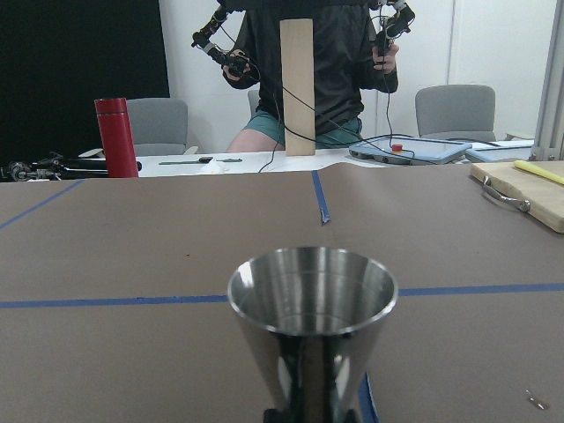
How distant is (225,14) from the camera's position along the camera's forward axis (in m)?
1.206

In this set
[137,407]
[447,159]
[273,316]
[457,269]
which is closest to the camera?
[273,316]

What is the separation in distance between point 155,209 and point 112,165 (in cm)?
41.6

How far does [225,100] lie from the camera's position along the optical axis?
245.8cm

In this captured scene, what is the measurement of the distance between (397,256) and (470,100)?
209.7 centimetres

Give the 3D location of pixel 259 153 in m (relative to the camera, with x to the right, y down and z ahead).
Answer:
(-0.076, -0.199, 1.359)

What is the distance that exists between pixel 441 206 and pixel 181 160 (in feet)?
3.187

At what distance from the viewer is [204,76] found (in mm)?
2407

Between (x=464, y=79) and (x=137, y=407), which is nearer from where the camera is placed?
(x=137, y=407)

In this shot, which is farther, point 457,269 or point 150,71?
point 150,71

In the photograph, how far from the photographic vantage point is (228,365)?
26.0cm

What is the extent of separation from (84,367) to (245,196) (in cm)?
35.7

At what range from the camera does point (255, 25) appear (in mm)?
1537

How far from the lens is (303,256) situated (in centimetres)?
18.7

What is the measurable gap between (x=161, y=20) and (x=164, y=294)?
92.03 inches

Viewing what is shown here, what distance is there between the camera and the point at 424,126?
7.234ft

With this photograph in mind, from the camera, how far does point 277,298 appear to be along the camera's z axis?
184 millimetres

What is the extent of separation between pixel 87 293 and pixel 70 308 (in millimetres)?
23

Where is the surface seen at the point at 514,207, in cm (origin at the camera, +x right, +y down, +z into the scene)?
(27.8, -0.8, 49.1)

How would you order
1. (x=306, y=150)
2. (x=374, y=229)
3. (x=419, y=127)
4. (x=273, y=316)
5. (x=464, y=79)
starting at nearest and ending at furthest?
1. (x=273, y=316)
2. (x=374, y=229)
3. (x=306, y=150)
4. (x=419, y=127)
5. (x=464, y=79)

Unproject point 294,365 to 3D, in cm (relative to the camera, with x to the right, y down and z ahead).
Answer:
(0.4, 5.5, 14.8)

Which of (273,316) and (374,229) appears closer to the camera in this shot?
(273,316)

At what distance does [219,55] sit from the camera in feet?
4.615
